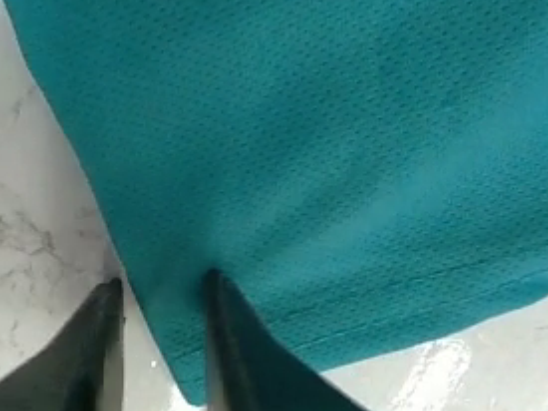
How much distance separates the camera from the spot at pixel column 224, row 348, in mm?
It's 106mm away.
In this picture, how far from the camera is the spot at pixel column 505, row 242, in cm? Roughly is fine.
Depth: 15cm.
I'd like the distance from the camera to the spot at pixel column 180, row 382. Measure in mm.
159mm.
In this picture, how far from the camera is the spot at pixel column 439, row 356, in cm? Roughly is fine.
The camera is 17cm from the spot at pixel column 439, row 356.
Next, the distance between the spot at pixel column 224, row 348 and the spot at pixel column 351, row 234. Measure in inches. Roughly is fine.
2in or so.
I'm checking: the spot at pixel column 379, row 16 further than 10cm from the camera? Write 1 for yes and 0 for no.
1
